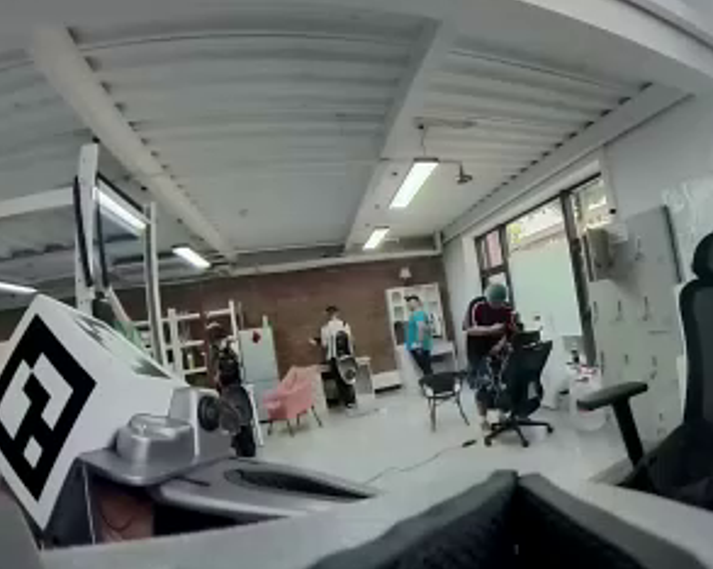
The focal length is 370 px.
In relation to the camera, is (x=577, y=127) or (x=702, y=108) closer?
(x=702, y=108)

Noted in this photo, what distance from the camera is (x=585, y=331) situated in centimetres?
363.2

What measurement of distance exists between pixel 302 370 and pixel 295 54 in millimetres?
4602

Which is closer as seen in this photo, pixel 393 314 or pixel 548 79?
pixel 548 79

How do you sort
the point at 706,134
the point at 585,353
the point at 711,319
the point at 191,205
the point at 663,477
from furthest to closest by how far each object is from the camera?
1. the point at 191,205
2. the point at 585,353
3. the point at 706,134
4. the point at 711,319
5. the point at 663,477

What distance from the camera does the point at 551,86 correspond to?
2344 millimetres

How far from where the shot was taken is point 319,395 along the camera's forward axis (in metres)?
6.132

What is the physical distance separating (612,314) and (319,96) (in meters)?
2.785

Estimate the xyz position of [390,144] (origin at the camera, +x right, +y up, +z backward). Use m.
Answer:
(0.224, 1.109, -2.897)

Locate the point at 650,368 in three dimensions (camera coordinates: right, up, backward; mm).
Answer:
(2047, -632, -2020)

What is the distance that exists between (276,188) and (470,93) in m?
2.447

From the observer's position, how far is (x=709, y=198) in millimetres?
1501

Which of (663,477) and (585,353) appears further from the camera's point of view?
(585,353)

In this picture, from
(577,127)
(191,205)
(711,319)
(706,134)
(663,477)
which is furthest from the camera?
(191,205)

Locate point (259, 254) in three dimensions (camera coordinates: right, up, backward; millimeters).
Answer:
(-1587, 486, -6359)

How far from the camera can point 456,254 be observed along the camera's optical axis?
5320 millimetres

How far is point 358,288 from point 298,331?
1.201m

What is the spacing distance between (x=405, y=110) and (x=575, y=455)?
2.893m

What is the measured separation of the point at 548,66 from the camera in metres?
2.103

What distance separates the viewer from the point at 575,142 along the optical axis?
10.182ft

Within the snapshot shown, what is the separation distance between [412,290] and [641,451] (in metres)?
4.694

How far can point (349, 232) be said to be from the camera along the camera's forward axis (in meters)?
5.659

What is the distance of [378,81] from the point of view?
2.408 meters
